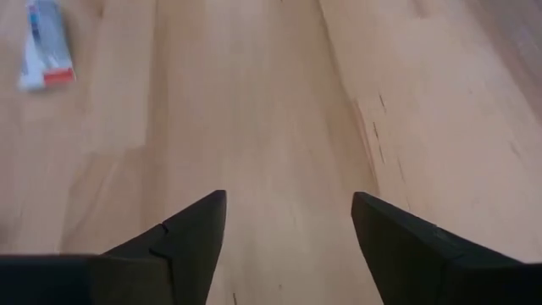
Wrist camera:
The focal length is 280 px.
(1) In the gripper frame, where vertically is the white toothpaste tube at x=47, y=46 compared with the gripper's line of pointing? (Unit: centimeters) Format: JSON Positive means up.
Solution: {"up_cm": 6.0}
